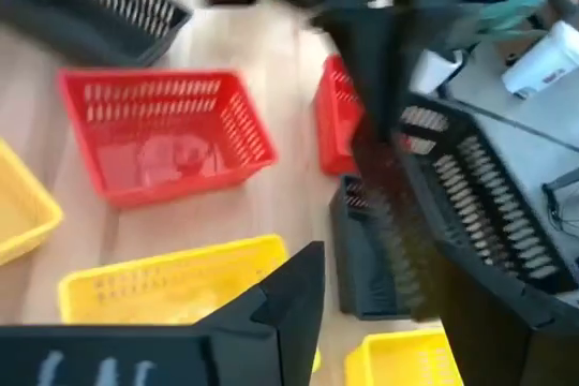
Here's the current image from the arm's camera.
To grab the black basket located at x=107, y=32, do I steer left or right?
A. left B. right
A.

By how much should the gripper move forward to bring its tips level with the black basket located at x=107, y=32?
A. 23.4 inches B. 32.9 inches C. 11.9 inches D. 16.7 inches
C.

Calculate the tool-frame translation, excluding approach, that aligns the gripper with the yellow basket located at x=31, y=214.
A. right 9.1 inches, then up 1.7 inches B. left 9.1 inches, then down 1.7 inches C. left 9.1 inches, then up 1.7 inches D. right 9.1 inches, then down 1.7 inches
B.

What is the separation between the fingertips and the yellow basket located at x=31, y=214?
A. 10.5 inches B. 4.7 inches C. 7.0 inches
A.

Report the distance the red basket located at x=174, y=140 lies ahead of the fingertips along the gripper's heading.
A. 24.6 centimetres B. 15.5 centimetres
A.

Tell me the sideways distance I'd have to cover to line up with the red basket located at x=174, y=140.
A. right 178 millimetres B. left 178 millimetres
B.

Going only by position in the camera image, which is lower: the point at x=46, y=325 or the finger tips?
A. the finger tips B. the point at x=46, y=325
B.

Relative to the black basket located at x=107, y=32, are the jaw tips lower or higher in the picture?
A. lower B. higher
A.

